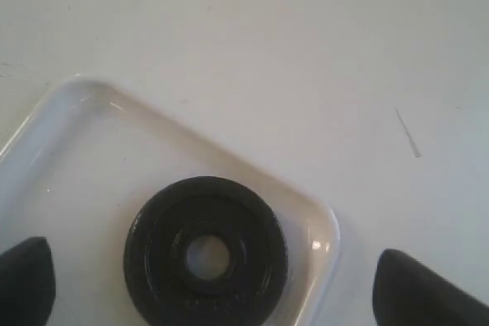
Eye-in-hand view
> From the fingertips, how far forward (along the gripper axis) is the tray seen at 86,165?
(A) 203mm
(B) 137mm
(B)
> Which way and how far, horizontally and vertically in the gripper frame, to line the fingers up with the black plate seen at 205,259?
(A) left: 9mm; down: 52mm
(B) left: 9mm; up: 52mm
(A)
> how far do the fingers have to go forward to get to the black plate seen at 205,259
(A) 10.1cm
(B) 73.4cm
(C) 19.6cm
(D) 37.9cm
(A)
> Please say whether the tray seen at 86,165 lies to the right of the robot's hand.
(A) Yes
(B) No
(B)
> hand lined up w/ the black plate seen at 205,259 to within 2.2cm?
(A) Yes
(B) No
(B)
